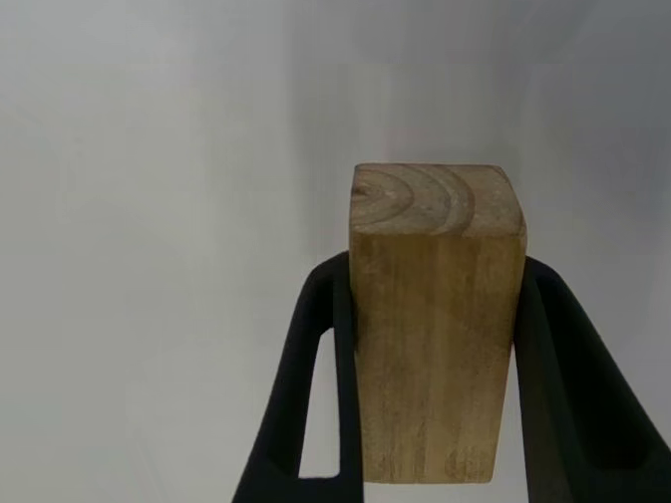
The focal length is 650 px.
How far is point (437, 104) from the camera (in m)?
0.147
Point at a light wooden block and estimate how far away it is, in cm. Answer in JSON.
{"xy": [434, 335], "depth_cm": 11.2}
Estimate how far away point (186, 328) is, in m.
0.186
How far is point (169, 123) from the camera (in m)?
0.153
